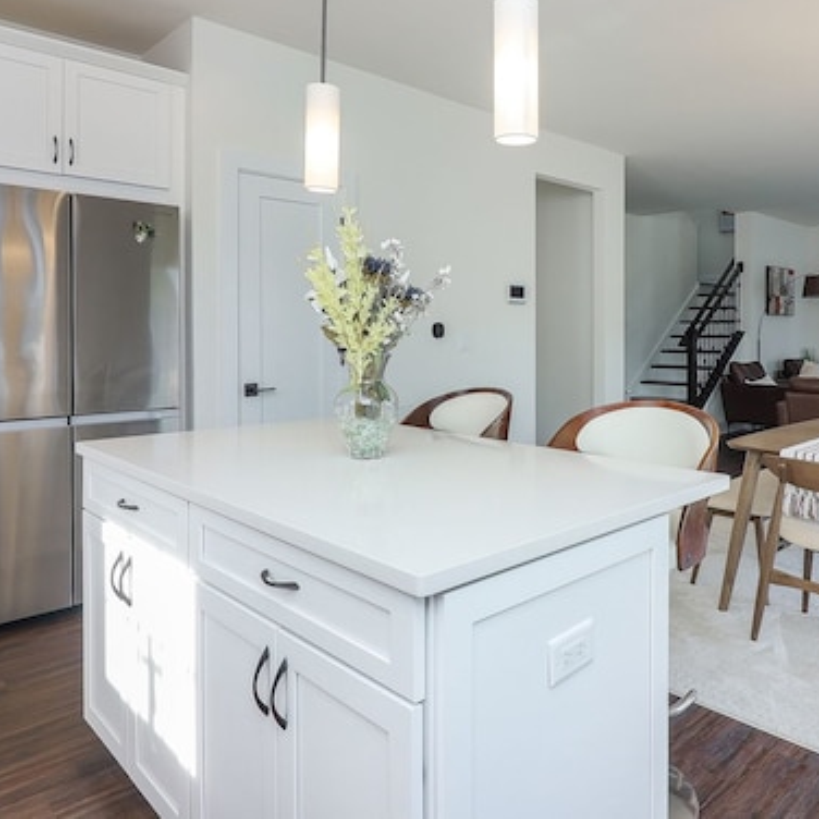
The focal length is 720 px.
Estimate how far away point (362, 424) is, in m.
1.825
